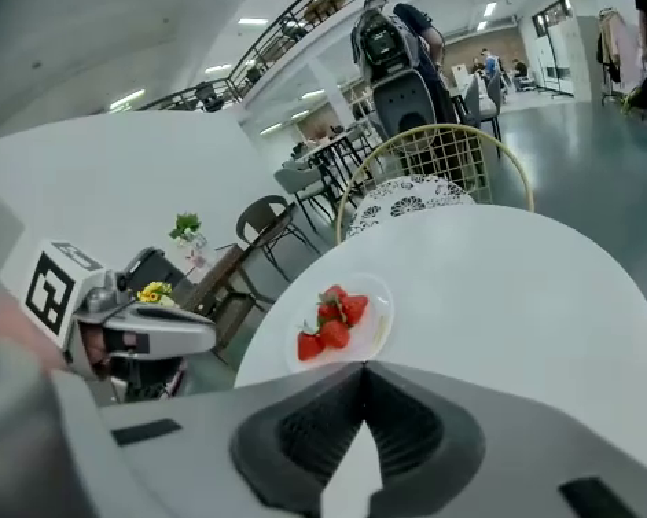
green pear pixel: not visible
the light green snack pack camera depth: no light green snack pack visible
